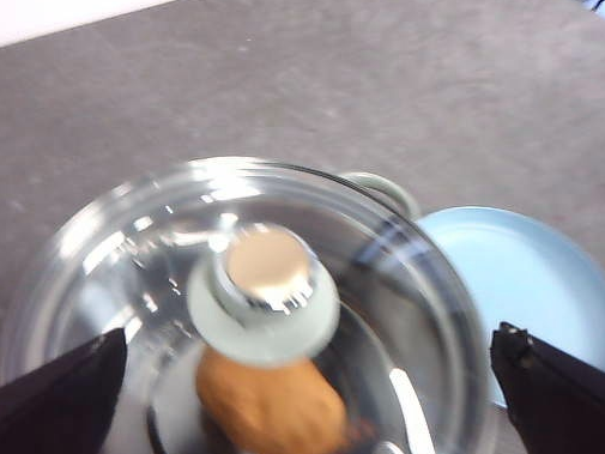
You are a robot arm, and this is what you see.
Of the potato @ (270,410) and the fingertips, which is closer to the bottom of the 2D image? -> The potato @ (270,410).
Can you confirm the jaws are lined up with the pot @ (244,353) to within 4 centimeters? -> No.
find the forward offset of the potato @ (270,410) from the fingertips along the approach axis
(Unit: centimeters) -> 12.8 centimeters.
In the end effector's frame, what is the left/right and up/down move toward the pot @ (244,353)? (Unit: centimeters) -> Left by 3.0 centimeters, down by 6.5 centimeters.
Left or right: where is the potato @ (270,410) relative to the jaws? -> Left.
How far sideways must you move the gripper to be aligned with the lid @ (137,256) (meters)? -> Left by 0.104 meters.
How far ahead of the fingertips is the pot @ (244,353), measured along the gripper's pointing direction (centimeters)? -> 9.5 centimeters.
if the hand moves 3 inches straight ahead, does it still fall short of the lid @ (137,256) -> Yes.
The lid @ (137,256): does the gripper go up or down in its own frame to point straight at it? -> Down.
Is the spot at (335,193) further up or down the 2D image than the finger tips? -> Up.
